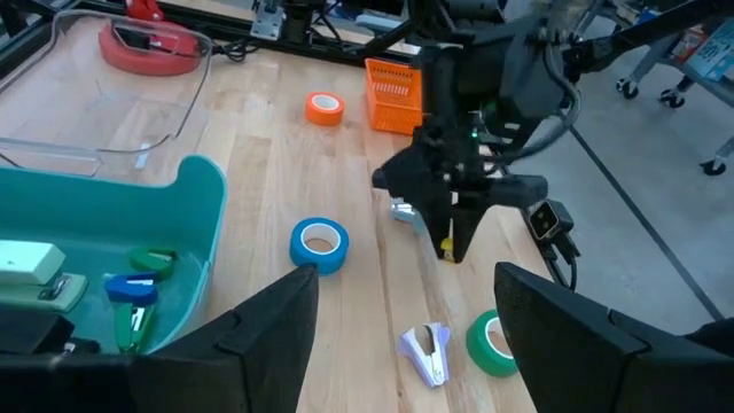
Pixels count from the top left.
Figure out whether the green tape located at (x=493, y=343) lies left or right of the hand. Right
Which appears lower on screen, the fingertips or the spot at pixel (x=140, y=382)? The spot at pixel (x=140, y=382)
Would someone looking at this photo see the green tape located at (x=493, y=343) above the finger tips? No
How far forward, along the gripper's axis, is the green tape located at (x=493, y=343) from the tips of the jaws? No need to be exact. 8 in
